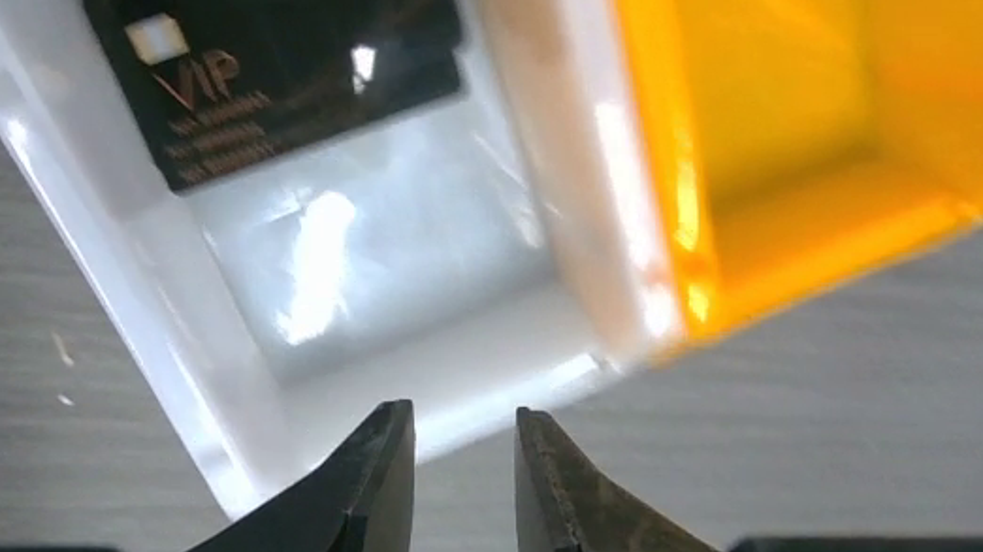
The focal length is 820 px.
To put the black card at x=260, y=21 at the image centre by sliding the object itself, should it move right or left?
right

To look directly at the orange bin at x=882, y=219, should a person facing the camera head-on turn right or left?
left

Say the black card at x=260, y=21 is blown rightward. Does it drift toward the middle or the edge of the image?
the middle

